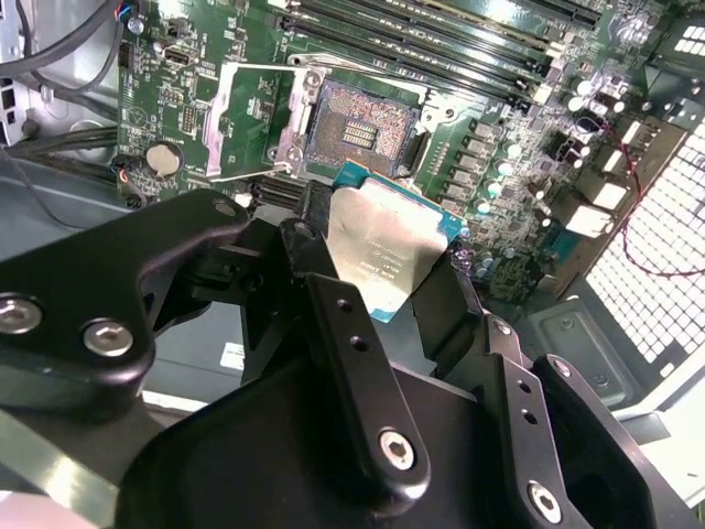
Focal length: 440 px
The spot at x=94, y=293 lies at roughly 67 millimetres from the camera.
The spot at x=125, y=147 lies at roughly 272 millimetres from the camera.
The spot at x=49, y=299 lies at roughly 62 millimetres from the camera.
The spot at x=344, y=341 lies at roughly 78 millimetres from the camera.
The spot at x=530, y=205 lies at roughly 292 millimetres from the camera.
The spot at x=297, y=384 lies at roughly 75 millimetres from the camera.
